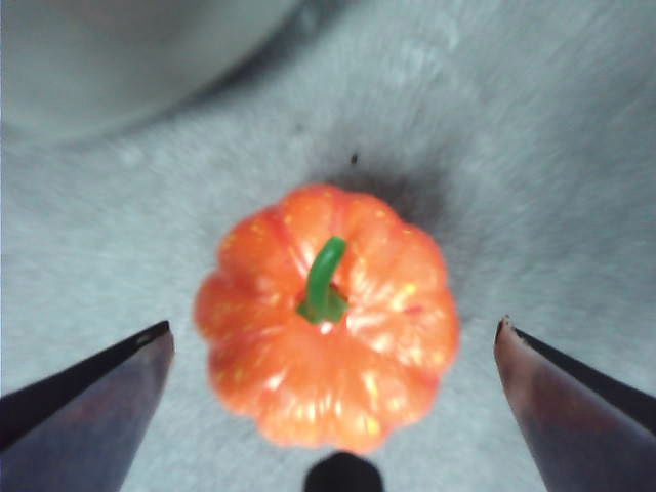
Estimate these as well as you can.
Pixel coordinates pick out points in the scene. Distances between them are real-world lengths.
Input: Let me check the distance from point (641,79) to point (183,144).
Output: 177 mm
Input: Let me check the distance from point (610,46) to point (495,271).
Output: 96 mm
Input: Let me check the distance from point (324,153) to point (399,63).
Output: 45 mm
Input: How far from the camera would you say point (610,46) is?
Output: I'd say 176 mm.
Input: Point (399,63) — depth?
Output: I'd estimate 179 mm.
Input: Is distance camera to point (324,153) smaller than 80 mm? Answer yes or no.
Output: no
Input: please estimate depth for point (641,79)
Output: Roughly 176 mm from the viewpoint.
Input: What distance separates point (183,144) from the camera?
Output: Its depth is about 182 mm.
